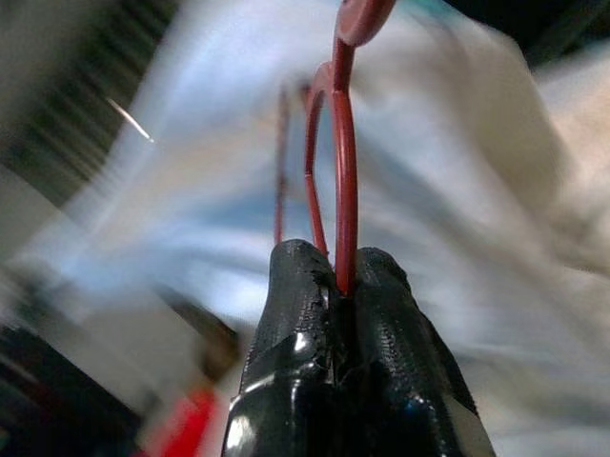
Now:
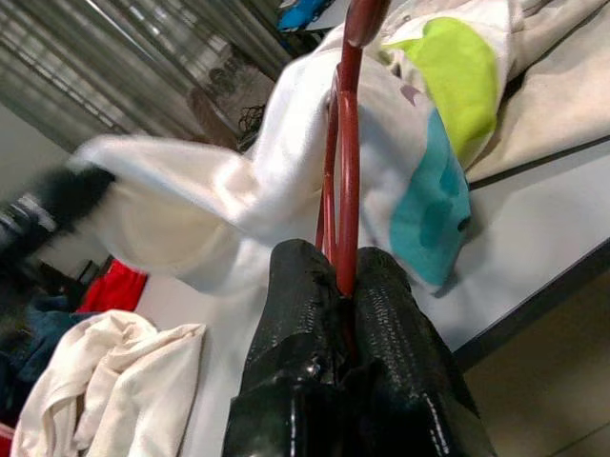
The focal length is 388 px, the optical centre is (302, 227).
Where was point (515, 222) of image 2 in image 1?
out of view
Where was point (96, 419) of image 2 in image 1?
out of view
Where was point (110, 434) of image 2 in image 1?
out of view
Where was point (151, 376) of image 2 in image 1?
out of view
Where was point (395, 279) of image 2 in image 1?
on the gripper
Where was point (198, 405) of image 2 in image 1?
out of view
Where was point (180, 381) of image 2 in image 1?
out of view
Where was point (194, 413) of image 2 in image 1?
out of view
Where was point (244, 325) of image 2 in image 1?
out of view
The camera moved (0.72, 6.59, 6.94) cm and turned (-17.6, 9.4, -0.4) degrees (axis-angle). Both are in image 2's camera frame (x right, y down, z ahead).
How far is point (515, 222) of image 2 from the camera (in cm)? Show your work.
Same point in image 1: out of view, so can't triangulate
Depth ≈ 19.6 cm
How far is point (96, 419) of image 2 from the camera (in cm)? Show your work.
Same point in image 1: out of view, so can't triangulate
Depth ≈ 38.1 cm
